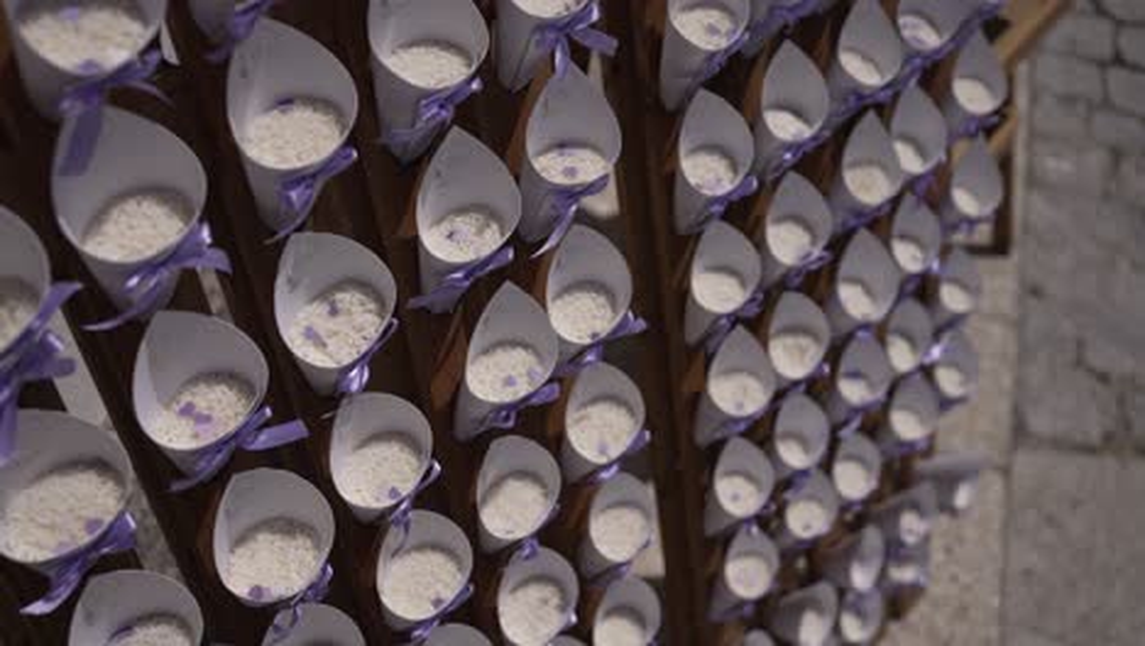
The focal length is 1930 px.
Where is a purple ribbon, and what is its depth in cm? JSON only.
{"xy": [165, 275], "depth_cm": 101.9}
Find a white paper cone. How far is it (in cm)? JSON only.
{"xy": [272, 84], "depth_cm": 106.2}
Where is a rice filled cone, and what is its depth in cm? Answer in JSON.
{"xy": [289, 121], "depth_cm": 106.9}
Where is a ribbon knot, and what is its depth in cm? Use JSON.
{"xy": [243, 441], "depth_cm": 109.9}
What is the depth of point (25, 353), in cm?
98.4
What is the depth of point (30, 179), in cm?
98.6
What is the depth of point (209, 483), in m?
1.12
